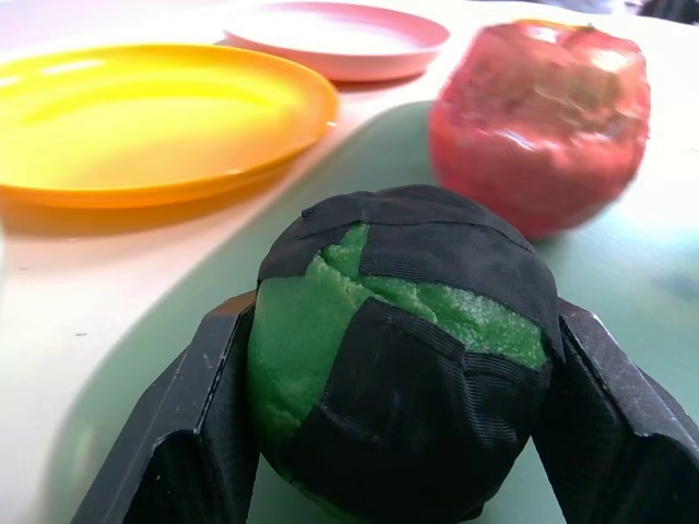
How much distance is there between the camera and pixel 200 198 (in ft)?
0.57

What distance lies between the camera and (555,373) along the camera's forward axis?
2.89 inches

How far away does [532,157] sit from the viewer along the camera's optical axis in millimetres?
133

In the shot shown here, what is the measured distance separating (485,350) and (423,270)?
1.5 cm

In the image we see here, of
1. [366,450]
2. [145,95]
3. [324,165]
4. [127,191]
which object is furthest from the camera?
[145,95]

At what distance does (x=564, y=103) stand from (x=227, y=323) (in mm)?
115

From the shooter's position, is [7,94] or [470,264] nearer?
[470,264]

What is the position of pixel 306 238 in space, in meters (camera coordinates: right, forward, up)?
(-0.008, 0.076, 0.005)

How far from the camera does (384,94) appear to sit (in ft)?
1.00

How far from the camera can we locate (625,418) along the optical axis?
0.06m

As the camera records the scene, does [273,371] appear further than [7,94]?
No

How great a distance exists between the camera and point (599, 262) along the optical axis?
0.16 meters

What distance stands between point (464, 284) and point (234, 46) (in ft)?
1.07

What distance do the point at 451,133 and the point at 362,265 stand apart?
0.324 feet

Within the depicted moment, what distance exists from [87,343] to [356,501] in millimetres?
100

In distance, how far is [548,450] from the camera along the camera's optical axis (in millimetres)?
80

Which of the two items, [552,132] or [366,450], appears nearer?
[366,450]

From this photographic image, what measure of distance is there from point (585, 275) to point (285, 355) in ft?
0.43

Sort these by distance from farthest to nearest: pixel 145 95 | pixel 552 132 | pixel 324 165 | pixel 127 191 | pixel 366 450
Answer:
pixel 145 95 → pixel 324 165 → pixel 127 191 → pixel 552 132 → pixel 366 450

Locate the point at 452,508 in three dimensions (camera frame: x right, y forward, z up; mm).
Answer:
(16, 65, -38)

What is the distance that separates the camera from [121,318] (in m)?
0.13

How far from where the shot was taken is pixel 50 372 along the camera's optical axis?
11.7 cm

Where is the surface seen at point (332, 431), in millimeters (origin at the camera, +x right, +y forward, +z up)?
(-3, 63, -25)
